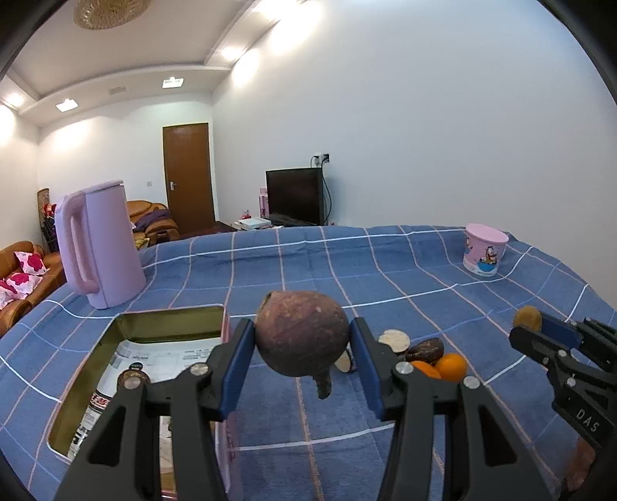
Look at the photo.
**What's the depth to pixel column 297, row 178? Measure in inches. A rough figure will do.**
That's 70 in.

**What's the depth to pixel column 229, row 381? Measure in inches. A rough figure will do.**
That's 3 in.

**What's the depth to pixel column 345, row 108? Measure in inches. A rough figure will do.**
That's 54 in.

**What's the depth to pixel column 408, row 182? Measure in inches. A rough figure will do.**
That's 47 in.

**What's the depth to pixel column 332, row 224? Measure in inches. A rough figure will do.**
That's 69 in.

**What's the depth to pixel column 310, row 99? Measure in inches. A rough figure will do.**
That's 63 in.

